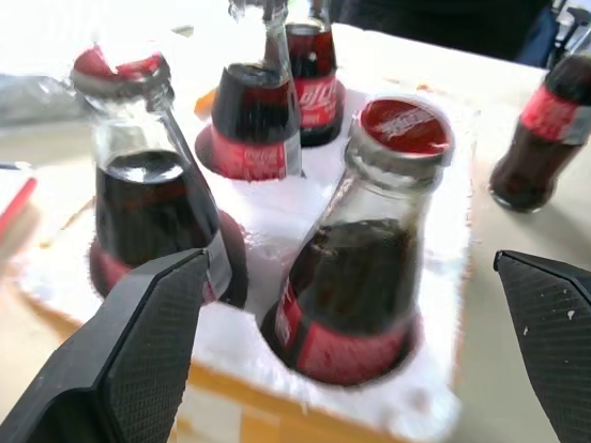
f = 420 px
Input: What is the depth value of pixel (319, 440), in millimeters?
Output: 151 millimeters
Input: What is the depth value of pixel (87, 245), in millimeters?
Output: 170 millimeters
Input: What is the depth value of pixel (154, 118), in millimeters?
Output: 139 millimeters
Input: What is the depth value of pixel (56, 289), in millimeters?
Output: 155 millimeters
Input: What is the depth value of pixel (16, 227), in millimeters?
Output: 298 millimeters
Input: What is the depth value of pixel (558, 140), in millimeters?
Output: 318 millimeters
